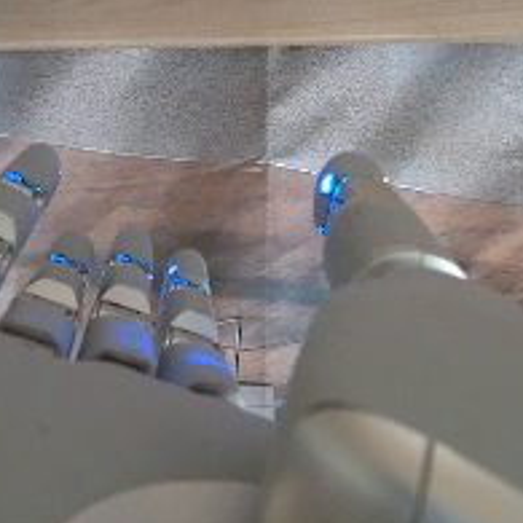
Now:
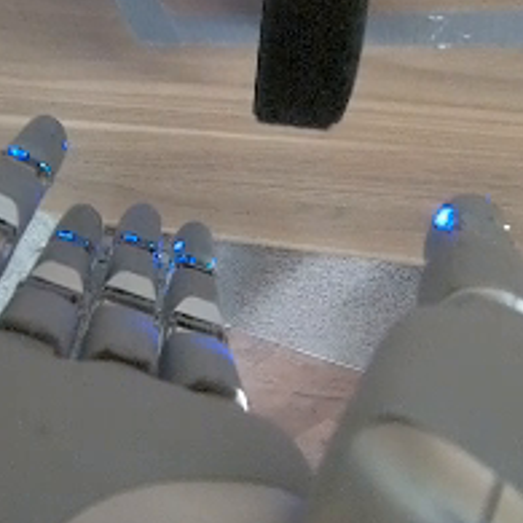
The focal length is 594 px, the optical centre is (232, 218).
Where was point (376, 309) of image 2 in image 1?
[153, 97]
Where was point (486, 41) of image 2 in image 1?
out of view
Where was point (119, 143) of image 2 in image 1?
out of view
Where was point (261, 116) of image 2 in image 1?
out of view
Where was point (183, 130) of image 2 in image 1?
out of view
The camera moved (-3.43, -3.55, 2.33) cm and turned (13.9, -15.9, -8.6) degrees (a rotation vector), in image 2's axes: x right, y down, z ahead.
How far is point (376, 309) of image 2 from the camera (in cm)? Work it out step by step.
In image 1: (153, 97)
Lens distortion: small, but non-square pixels can throw off triangulation
Estimated depth: about 44.7 cm
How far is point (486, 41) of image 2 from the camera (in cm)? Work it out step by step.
In image 1: out of view, so can't triangulate
Estimated depth: about 21.3 cm
